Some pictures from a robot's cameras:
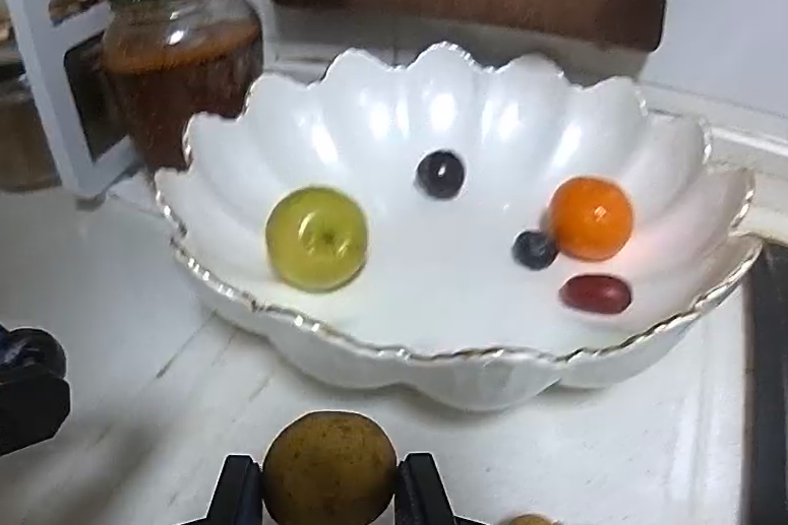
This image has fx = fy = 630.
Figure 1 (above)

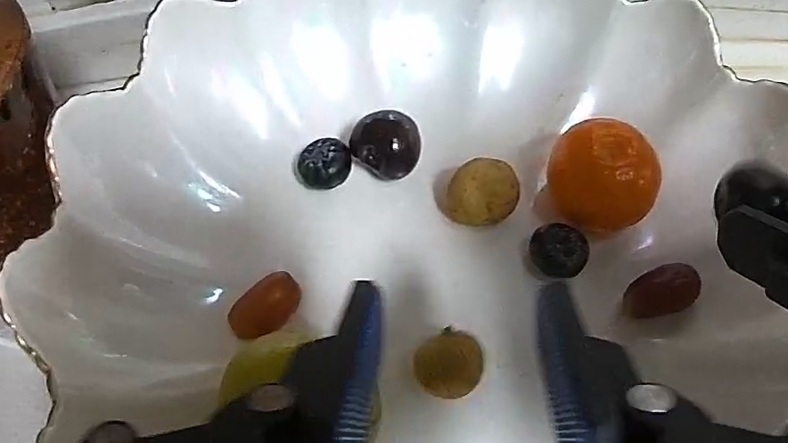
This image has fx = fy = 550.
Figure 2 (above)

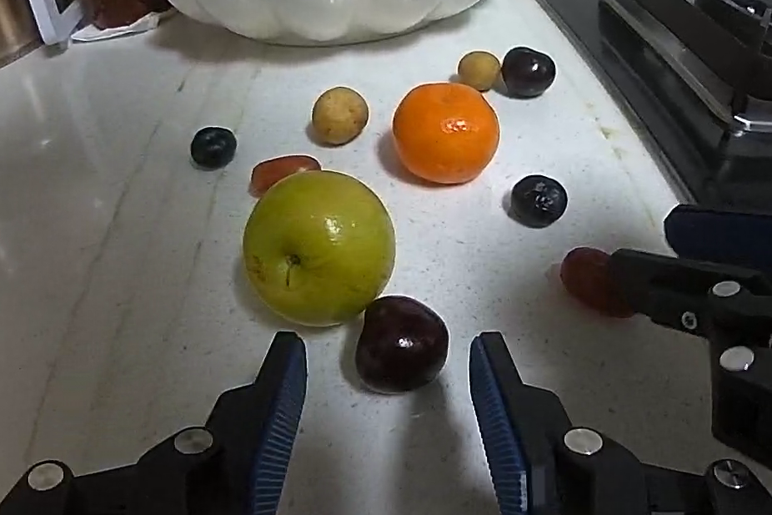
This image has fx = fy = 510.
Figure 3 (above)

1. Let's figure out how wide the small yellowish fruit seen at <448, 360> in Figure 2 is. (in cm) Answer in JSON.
{"estimate_cm": 2.4}
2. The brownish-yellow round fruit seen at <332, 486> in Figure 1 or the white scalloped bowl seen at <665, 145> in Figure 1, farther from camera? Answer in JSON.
{"estimate": "white scalloped bowl"}
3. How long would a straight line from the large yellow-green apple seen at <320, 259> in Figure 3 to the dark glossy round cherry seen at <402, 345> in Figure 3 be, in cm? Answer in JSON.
{"estimate_cm": 3.3}
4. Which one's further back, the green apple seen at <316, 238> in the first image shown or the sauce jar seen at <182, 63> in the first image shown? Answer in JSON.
{"estimate": "sauce jar"}
